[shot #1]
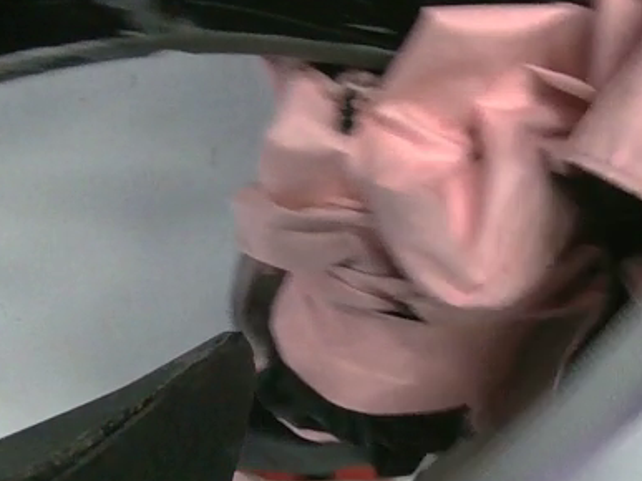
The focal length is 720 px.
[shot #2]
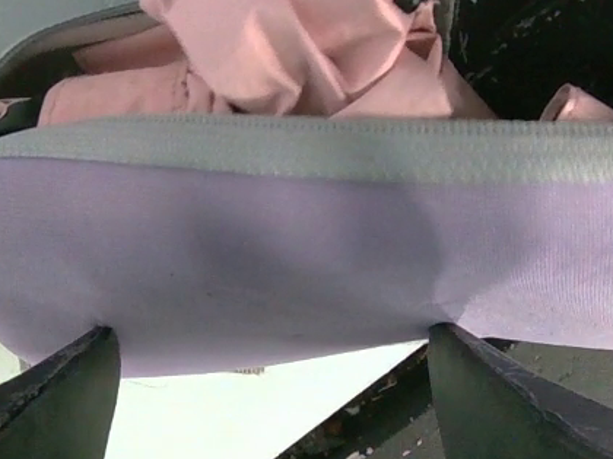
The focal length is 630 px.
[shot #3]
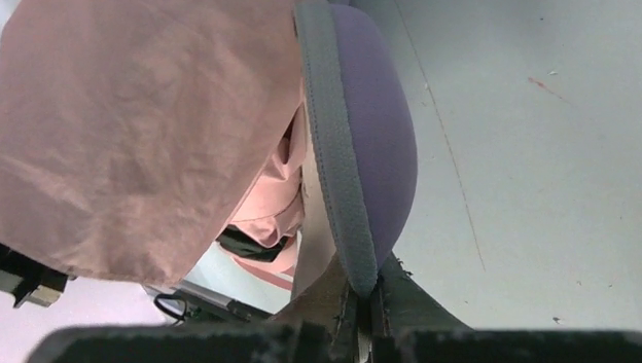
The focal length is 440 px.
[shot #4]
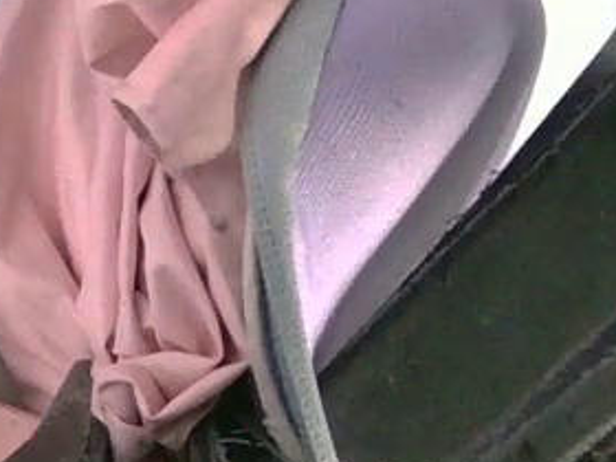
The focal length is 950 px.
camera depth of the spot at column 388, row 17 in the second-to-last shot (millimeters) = 150
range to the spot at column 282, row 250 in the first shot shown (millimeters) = 137
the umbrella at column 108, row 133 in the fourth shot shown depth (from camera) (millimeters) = 121
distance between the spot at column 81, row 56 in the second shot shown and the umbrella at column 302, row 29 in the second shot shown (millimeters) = 63
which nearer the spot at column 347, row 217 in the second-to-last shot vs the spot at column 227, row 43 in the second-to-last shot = spot at column 347, row 217 in the second-to-last shot
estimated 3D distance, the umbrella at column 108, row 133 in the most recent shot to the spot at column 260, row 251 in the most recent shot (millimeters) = 27
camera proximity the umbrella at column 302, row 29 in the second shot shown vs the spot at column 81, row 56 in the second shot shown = umbrella at column 302, row 29 in the second shot shown
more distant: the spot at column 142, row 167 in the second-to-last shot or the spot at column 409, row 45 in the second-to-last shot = spot at column 409, row 45 in the second-to-last shot
